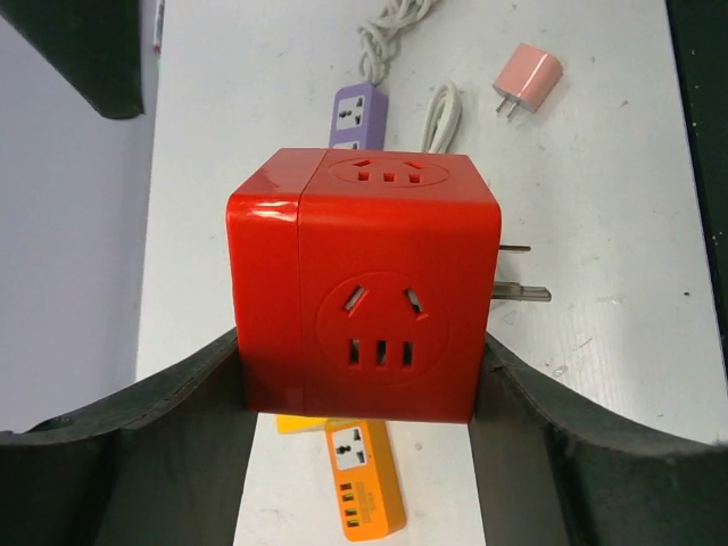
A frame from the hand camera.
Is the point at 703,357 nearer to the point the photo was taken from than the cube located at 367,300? no
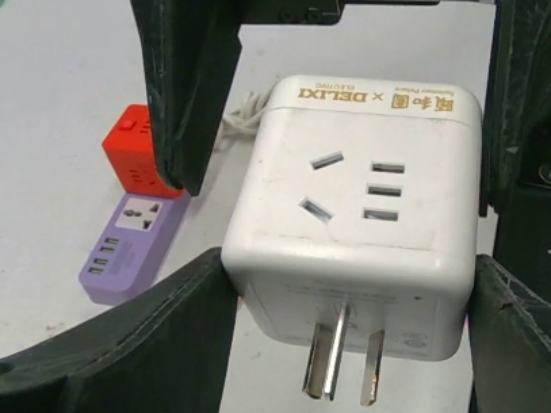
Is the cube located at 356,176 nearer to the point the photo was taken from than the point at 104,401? no
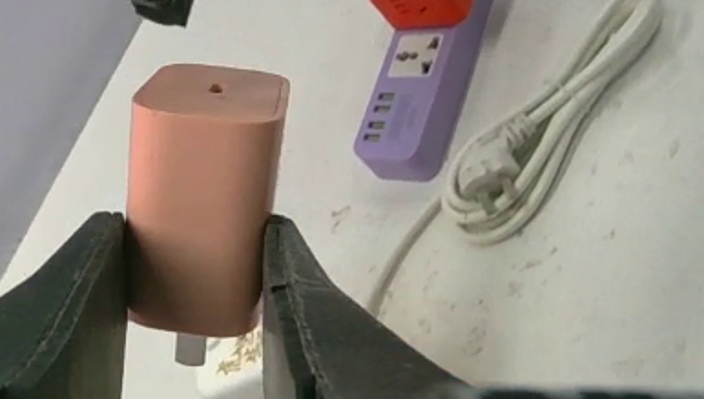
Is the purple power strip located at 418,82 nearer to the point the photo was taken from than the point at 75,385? no
